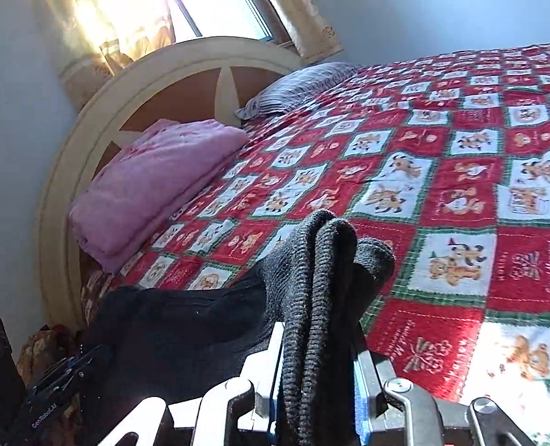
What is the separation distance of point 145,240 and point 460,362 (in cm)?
71.9

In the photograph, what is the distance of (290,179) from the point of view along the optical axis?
0.52m

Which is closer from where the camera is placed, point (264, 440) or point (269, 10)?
point (264, 440)

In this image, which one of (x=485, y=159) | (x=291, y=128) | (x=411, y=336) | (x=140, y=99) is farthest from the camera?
(x=140, y=99)

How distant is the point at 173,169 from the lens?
730 millimetres

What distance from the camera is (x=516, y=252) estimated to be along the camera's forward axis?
0.18m

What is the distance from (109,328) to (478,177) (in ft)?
1.45

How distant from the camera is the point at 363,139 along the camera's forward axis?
0.50 meters

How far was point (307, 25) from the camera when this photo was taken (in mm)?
1477

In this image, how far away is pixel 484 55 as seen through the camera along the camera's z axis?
0.72 meters

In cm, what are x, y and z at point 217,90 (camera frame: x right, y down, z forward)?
(-28.6, -63.1, 124.8)

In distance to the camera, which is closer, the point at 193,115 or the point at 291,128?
the point at 291,128

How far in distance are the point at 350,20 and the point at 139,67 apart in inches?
66.97

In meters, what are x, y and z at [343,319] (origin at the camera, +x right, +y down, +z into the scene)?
(0.025, 0.035, 0.099)

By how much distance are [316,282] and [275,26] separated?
1984 millimetres

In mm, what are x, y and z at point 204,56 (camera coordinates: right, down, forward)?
(-357, -792, 1168)

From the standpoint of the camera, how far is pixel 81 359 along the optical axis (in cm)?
19.8

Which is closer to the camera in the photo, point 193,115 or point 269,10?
point 193,115

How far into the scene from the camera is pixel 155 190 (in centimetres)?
69.5

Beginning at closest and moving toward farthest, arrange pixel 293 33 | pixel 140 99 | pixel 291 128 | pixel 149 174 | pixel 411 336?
pixel 411 336 → pixel 149 174 → pixel 291 128 → pixel 140 99 → pixel 293 33

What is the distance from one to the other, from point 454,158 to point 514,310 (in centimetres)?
25.2

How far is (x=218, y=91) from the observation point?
1.25 metres

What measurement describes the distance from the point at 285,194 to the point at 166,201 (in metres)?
0.38
